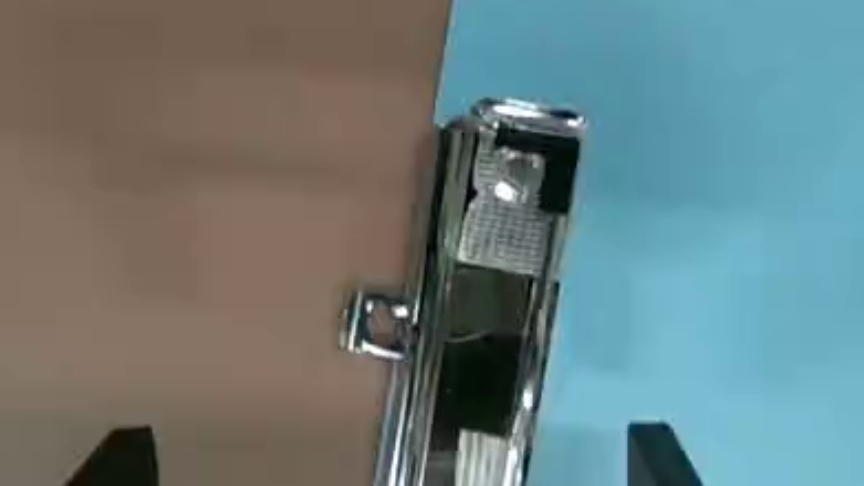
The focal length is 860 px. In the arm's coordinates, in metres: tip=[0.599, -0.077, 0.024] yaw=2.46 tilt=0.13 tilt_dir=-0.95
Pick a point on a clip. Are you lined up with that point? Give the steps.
Clip: pixel (482, 343)
Going straight down, the gripper lands at: (411, 410)
Error right in the image ≈ 0.014 m
Error up in the image ≈ 0.014 m
Image right, in the arm's axes = (cos(yaw), sin(yaw)) = (cos(2.46), sin(2.46)) = (-0.777, 0.630)
Image up, in the arm's axes = (-sin(yaw), cos(yaw)) = (-0.630, -0.777)
Move = error right * image right + error up * image up = 0.014 * (-0.777, 0.630) + 0.014 * (-0.630, -0.777) = (-0.020, -0.002) m
Goal = tip + move = (0.599, -0.077) + (-0.020, -0.002) = (0.579, -0.079) m
Distance to move = sqrt((-0.020)^2 + (-0.002)^2) = 0.02010 m
Lined up (within 0.02 m)? 0.02010 >= 0.02, so no
